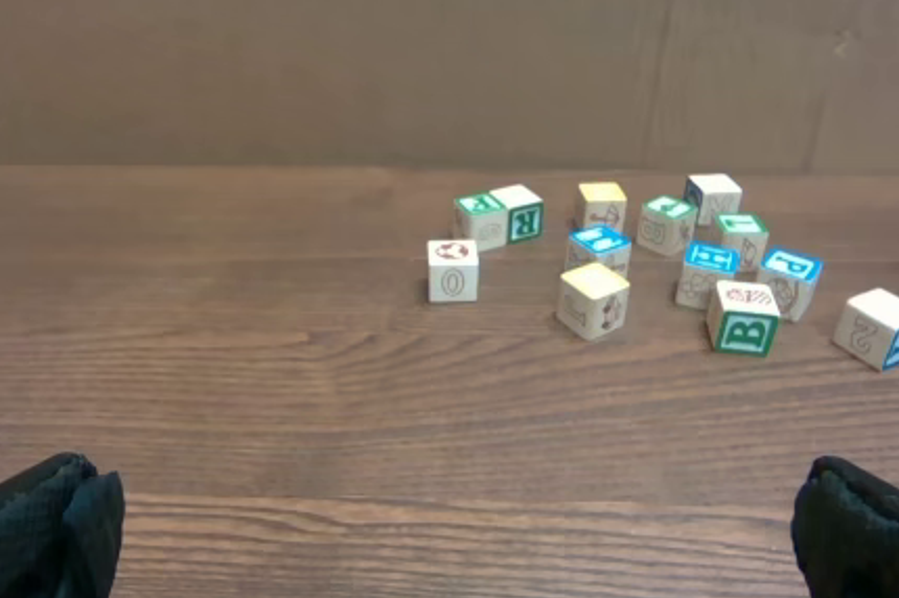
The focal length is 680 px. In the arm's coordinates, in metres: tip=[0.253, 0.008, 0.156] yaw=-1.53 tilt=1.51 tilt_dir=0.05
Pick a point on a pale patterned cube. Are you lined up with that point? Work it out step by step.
Pale patterned cube: pixel (452, 254)
Spot straight below the gripper: below the image
Error right in the image ≈ 0.012 m
Error up in the image ≈ 0.306 m
Image right, in the arm's axes = (cos(yaw), sin(yaw)) = (cos(-1.53), sin(-1.53)) = (0.041, -0.999)
Image up, in the arm's axes = (-sin(yaw), cos(yaw)) = (0.999, 0.041)
Move = error right × image right + error up × image up = 0.012 × (0.041, -0.999) + 0.306 × (0.999, 0.041) = (0.306, 0.001) m
New position = tip + move = (0.253, 0.008) + (0.306, 0.001) = (0.559, 0.009) m
Length of the move = √(0.306² + 0.001²) = 0.306 m
Lined up (within 0.02 m)? 0.306 ≥ 0.02, so no
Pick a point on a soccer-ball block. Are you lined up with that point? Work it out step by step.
Soccer-ball block: pixel (745, 314)
Spot straight below the gripper: below the image
Error right in the image ≈ 0.173 m
Error up in the image ≈ 0.244 m
Image right, in the arm's axes = (cos(yaw), sin(yaw)) = (cos(-1.53), sin(-1.53)) = (0.041, -0.999)
Image up, in the arm's axes = (-sin(yaw), cos(yaw)) = (0.999, 0.041)
Move = error right × image right + error up × image up = 0.173 × (0.041, -0.999) + 0.244 × (0.999, 0.041) = (0.251, -0.163) m
New position = tip + move = (0.253, 0.008) + (0.251, -0.163) = (0.504, -0.155) m
Length of the move = √(0.251² + (-0.163)²) = 0.299 m
Lined up (within 0.02 m)? 0.299 ≥ 0.02, so no
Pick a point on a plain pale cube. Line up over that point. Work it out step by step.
Plain pale cube: pixel (883, 323)
Spot straight below the gripper: below the image
Error right in the image ≈ 0.245 m
Error up in the image ≈ 0.234 m
Image right, in the arm's axes = (cos(yaw), sin(yaw)) = (cos(-1.53), sin(-1.53)) = (0.041, -0.999)
Image up, in the arm's axes = (-sin(yaw), cos(yaw)) = (0.999, 0.041)
Move = error right × image right + error up × image up = 0.245 × (0.041, -0.999) + 0.234 × (0.999, 0.041) = (0.244, -0.235) m
New position = tip + move = (0.253, 0.008) + (0.244, -0.235) = (0.497, -0.227) m
Length of the move = √(0.244² + (-0.235)²) = 0.339 m
Lined up before moving (within 0.02 m)? 0.339 ≥ 0.02, so no
